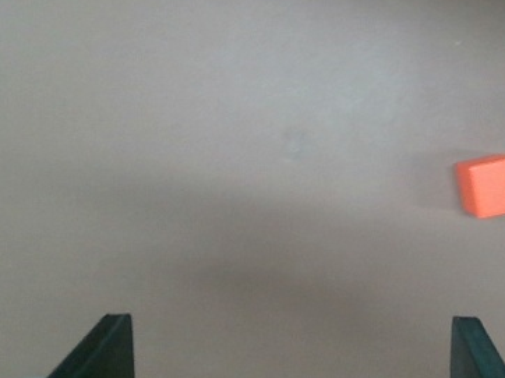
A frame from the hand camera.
> Give the horizontal offset in the image from the fingertips to the orange cube at (493, 182). (in m)
0.162 m right
